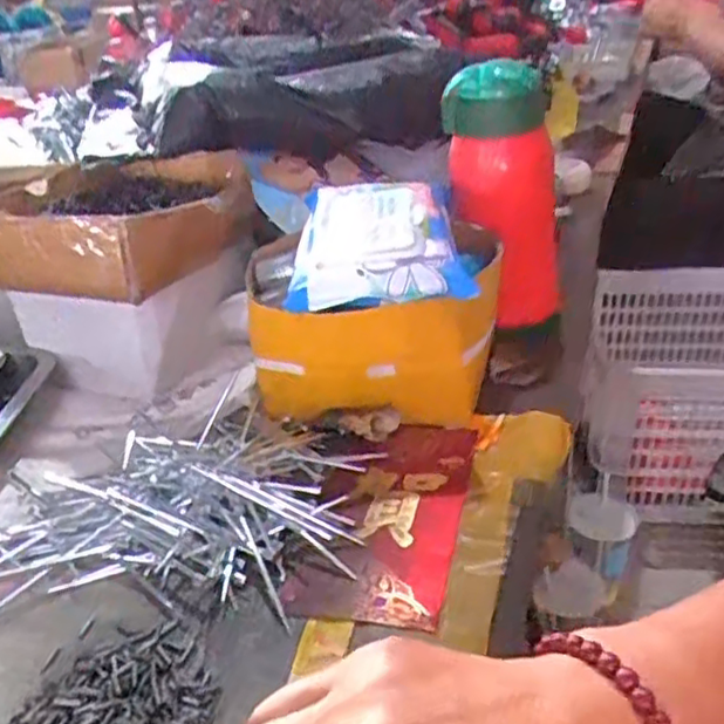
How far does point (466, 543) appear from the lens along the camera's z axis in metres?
0.42

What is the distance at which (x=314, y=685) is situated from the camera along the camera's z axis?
262mm

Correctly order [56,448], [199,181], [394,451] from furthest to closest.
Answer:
[199,181], [56,448], [394,451]

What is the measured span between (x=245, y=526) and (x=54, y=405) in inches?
9.73

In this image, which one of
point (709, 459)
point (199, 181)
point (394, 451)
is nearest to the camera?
point (394, 451)

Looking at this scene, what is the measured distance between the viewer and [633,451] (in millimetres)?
1222

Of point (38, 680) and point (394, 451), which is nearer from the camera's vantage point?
point (38, 680)

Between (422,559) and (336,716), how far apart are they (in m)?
0.17

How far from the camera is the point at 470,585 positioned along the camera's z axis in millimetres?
393

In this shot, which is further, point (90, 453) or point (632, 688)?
point (90, 453)

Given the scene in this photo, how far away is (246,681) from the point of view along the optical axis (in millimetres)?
356

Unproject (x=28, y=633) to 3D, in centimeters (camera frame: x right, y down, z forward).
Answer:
(-17.7, 14.4, 40.1)

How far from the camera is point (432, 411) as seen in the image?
1.688 feet

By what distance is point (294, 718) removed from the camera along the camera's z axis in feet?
0.82

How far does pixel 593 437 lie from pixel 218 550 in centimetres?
92.9

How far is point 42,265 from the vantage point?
51.7 cm

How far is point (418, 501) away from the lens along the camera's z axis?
0.45 meters

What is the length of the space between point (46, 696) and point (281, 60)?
0.68 m

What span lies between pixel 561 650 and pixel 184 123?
1.666ft

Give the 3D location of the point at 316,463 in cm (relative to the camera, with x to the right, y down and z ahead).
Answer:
(-2.9, 6.5, 48.6)

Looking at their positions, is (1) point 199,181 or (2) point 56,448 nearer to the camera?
(2) point 56,448

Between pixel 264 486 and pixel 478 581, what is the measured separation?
139 millimetres

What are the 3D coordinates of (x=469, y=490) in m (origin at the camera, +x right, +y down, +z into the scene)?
(0.065, 0.077, 0.454)
